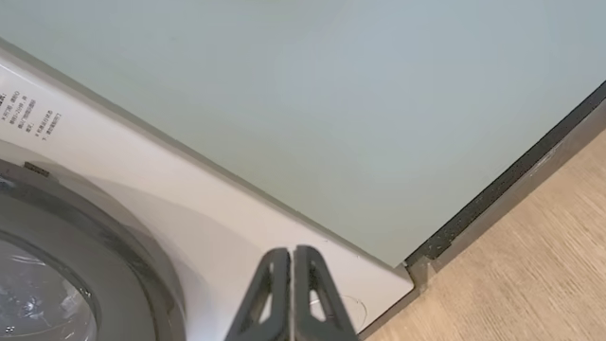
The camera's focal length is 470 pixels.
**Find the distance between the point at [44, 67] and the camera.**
0.340 m

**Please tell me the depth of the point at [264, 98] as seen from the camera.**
0.392 m

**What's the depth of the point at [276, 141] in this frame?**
0.417 m

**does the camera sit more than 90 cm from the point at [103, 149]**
no

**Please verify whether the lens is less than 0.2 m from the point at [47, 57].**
no

